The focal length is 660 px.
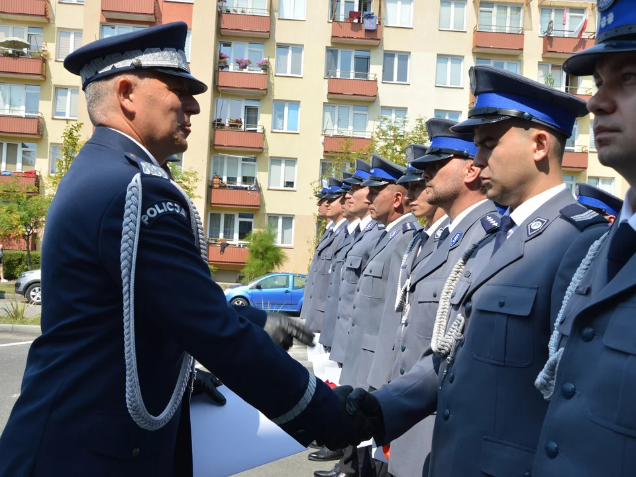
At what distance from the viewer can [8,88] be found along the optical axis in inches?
1266

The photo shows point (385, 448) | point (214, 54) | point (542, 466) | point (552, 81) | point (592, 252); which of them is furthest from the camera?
point (214, 54)

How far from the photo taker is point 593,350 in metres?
1.59

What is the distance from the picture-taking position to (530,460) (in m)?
2.18

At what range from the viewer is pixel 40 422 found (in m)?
2.02

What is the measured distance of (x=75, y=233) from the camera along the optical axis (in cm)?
206

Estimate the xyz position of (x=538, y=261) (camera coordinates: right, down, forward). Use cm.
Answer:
(81, 8, 240)

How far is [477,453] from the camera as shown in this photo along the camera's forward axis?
2.26 metres

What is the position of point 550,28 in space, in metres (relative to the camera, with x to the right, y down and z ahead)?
(11.30, -10.20, 31.90)

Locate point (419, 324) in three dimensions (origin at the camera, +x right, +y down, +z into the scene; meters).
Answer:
(0.59, 0.51, 3.84)

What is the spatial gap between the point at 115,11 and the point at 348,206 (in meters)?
25.7

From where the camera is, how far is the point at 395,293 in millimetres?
4917

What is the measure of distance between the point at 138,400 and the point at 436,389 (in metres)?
1.34

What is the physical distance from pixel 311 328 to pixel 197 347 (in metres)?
7.09

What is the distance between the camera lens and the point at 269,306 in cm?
1811

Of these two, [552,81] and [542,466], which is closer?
[542,466]

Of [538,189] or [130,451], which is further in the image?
[538,189]

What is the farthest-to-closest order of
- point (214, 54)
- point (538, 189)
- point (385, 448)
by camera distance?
1. point (214, 54)
2. point (385, 448)
3. point (538, 189)

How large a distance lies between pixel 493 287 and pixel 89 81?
1682 millimetres

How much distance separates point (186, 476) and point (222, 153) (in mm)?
30588

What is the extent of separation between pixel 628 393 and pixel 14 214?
27.1m

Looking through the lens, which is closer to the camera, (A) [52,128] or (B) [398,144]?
(B) [398,144]

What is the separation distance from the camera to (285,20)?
3199 cm
